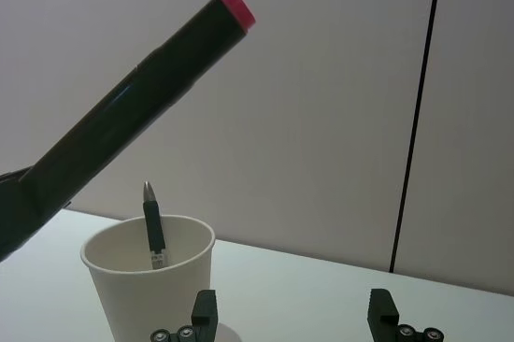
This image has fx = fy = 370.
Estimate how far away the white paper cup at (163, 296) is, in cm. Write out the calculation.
True size ~ 7.0 cm
Opposite edges: (108, 318), (210, 279)
Size in the image = sqrt((210 - 108)**2 + (318 - 279)**2) = 109 px
Distance = focal length * true size / size in the image = 370 * 7.0 / 109 = 23.8 cm
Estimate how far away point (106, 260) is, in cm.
26.4
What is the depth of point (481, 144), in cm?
35.3
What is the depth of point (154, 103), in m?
0.112
